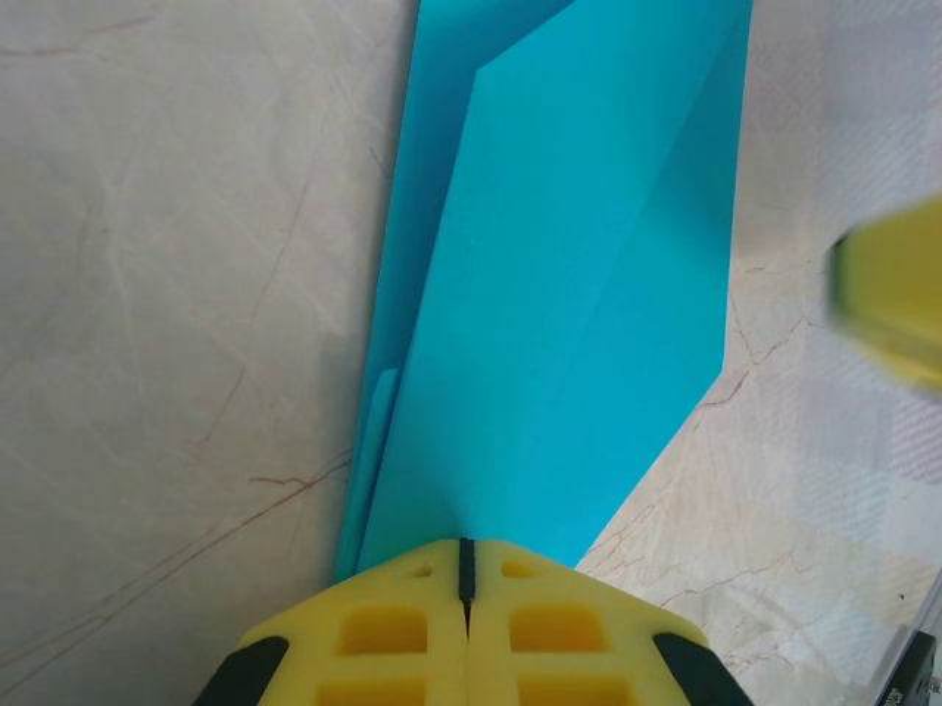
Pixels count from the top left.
Q1. In the end effector's frame, what displacement reaches the blue sheet at (567, 337)? Roughly is fine.
A1. 2 cm to the right, 3 cm up, 3 cm forward.

